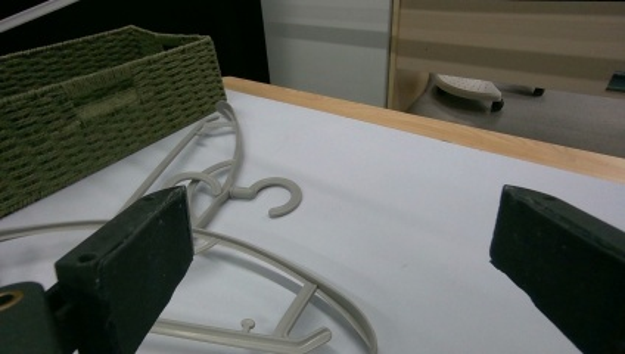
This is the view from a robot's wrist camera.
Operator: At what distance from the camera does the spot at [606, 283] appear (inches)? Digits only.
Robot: 2.4
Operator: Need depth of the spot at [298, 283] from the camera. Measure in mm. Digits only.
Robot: 272
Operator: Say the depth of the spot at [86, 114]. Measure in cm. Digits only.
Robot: 40.9
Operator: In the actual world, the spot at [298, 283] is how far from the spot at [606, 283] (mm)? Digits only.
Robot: 233
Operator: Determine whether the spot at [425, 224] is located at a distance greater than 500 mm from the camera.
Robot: nope
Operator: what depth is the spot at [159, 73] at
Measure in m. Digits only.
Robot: 0.468
